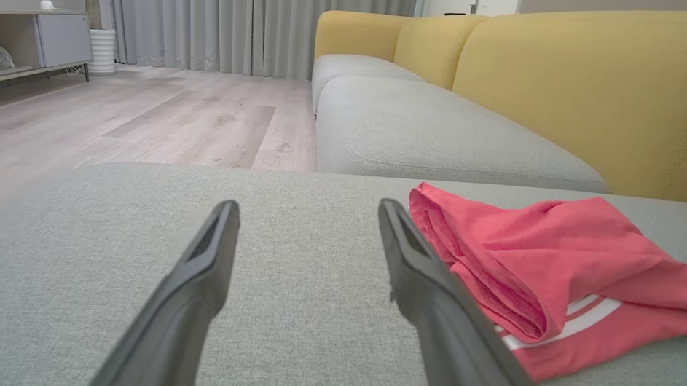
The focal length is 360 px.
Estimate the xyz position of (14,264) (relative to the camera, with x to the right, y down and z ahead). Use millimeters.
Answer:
(-258, 57, 250)

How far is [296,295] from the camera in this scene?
25.7 centimetres

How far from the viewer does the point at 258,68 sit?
11.442 feet

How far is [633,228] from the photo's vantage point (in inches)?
12.41

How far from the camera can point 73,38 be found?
2.174 metres

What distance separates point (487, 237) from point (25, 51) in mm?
2751

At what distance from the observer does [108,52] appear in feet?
8.697

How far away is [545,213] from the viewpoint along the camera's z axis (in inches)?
12.91

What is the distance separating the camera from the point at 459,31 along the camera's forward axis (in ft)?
5.481

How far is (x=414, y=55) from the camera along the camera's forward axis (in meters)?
2.223

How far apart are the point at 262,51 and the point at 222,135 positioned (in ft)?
6.746

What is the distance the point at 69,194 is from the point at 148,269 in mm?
190

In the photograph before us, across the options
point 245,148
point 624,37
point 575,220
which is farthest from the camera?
point 245,148

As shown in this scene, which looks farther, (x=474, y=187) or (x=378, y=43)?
(x=378, y=43)

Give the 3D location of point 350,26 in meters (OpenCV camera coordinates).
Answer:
(0.048, -1.258, 2.655)

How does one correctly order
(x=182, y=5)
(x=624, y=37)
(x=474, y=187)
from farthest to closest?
(x=182, y=5), (x=624, y=37), (x=474, y=187)

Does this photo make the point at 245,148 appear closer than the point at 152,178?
No

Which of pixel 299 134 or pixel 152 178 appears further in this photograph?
pixel 299 134

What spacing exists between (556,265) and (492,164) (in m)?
0.494

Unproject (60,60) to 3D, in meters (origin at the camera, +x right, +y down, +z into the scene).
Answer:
(-1.846, -0.865, 2.079)

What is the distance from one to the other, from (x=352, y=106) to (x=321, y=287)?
797 millimetres

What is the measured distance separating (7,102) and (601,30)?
8.823 ft

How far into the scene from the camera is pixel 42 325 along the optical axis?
20.4 centimetres
